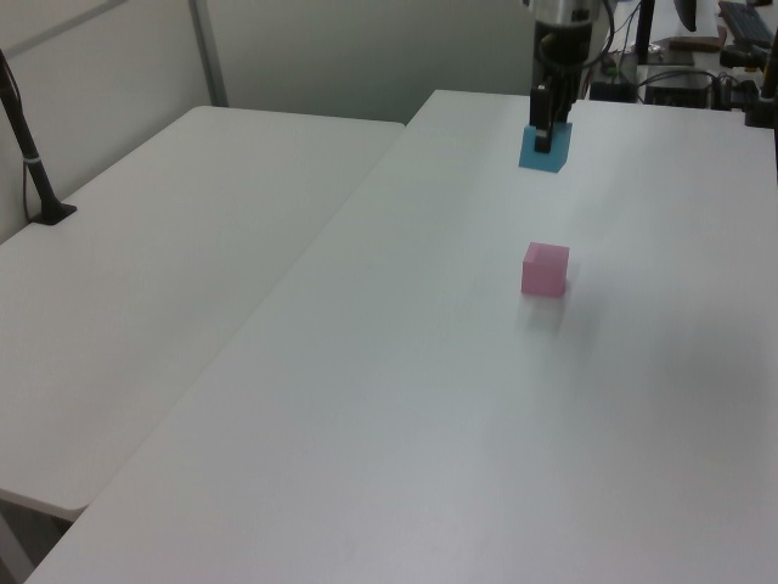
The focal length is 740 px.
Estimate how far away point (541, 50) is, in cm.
100.6
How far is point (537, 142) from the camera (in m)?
1.07
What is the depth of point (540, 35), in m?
1.00
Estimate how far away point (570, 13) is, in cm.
95.6
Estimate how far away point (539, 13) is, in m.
0.98
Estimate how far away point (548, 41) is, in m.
0.99
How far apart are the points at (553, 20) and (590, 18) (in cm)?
4.8
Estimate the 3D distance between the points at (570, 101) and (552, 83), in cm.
8.8
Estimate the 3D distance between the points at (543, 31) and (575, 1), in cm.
5.8
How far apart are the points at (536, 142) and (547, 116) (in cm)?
5.6
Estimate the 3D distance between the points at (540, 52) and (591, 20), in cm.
7.7
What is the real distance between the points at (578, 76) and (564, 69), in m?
0.07
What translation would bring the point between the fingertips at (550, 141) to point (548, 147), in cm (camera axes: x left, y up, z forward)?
0.9, -1.6, -3.3
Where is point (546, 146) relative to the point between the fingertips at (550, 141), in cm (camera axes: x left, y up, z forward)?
1.3, -1.4, -3.4
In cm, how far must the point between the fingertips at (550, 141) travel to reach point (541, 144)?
4.2
